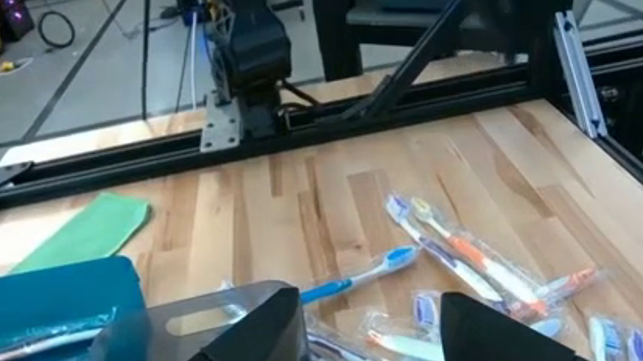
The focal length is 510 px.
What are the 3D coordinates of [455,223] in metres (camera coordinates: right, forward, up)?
(0.128, 0.480, -0.041)

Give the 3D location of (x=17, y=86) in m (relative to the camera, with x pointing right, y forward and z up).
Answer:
(-2.140, 3.607, 0.660)

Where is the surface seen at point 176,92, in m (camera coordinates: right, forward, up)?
(-0.870, 3.087, 0.524)

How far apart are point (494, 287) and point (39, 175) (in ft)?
1.941

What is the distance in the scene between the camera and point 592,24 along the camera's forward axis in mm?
2922

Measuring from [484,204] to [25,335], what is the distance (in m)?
0.439

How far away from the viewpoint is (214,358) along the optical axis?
7.1cm

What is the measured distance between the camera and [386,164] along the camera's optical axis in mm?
583

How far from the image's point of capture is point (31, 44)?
4307 mm

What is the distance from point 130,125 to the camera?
0.766m

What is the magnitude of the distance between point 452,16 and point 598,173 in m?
0.236

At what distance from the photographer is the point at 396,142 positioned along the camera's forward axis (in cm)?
61.8

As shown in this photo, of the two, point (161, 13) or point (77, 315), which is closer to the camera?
point (77, 315)

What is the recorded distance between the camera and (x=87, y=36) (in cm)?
425.5

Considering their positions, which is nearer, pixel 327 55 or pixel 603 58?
pixel 603 58

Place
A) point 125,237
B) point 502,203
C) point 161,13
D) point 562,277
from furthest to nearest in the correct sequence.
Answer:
point 161,13, point 125,237, point 502,203, point 562,277

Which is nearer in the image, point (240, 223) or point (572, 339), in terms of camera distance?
point (572, 339)

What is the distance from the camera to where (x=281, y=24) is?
0.567 m

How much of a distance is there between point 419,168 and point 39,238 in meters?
0.435

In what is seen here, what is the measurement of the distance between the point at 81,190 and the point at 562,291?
1.828 feet

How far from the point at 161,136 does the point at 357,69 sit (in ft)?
1.258

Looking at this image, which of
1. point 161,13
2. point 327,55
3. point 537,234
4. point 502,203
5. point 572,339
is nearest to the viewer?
point 572,339

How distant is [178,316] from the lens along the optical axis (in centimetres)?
33.9
